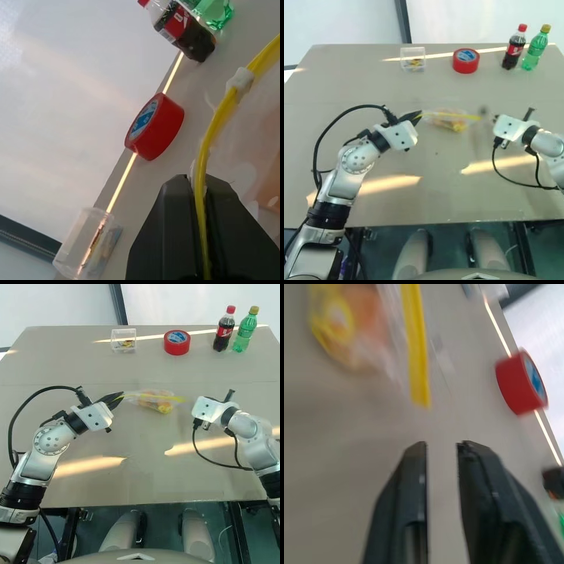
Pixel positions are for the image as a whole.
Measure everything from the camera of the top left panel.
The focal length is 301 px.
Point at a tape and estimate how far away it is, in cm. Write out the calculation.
Location: (155, 126)
Edge pixels: (136, 153), (173, 102)
Apparent size = sqrt((173 - 136)^2 + (153 - 102)^2) = 63 px
Actual size ≈ 9.9 cm
Distance = focal length * actual size / apparent size = 301 * 9.9 / 63 = 47.3 cm
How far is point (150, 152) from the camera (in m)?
0.473
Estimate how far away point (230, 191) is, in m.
0.077
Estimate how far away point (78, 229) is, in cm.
46.9
